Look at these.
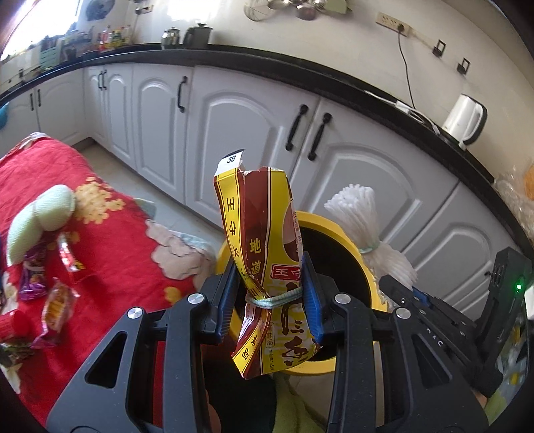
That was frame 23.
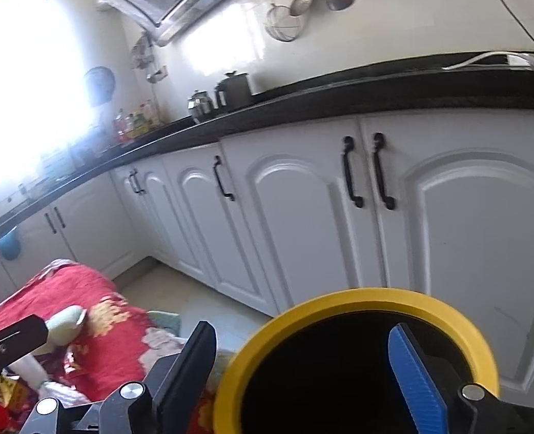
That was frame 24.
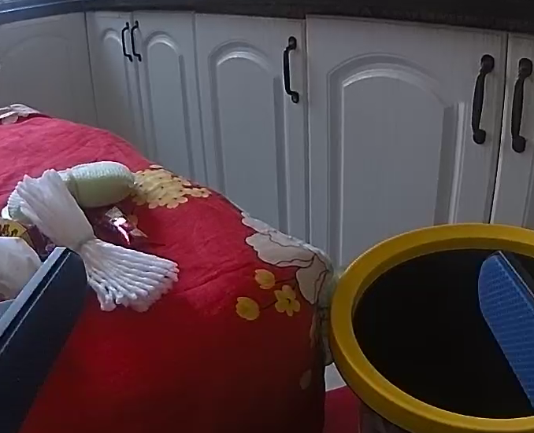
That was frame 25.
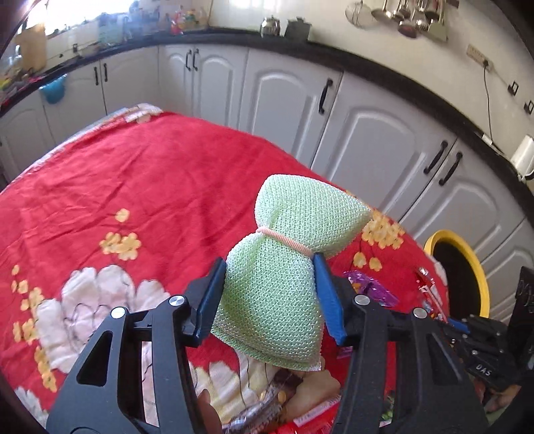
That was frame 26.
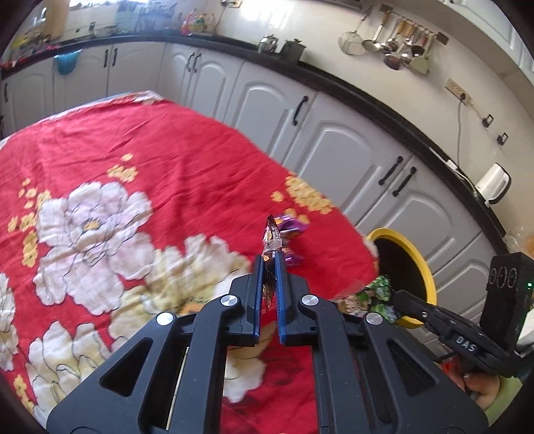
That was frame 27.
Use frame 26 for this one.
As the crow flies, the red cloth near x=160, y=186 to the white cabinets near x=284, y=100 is 63.1 cm.
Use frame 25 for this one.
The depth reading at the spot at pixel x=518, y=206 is 63.2 cm.
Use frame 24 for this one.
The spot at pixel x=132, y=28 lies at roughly 195.9 cm from the camera.
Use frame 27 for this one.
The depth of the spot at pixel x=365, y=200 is 69.9 cm.
